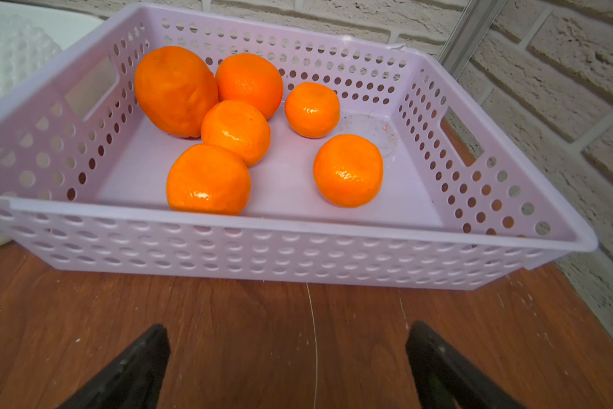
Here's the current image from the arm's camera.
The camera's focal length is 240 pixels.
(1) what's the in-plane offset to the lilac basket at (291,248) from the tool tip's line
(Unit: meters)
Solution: 0.001 right; 0.013 up
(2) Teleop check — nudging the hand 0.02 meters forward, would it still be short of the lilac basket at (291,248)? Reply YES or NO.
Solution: YES
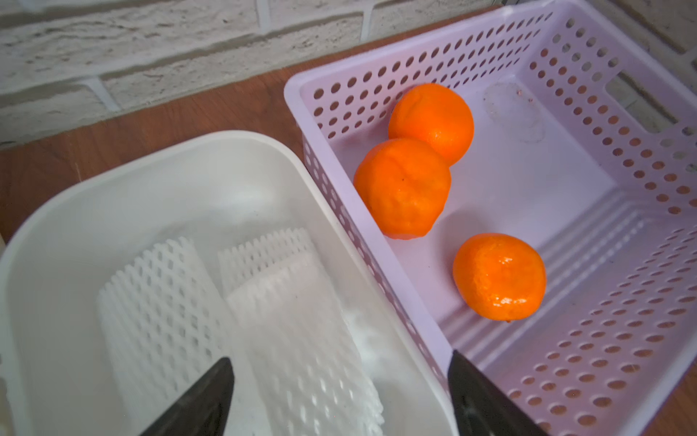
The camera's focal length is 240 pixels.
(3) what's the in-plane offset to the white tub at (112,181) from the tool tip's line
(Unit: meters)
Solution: 0.137 left; 0.044 up
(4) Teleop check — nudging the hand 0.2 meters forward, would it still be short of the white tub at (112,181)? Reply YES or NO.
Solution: NO
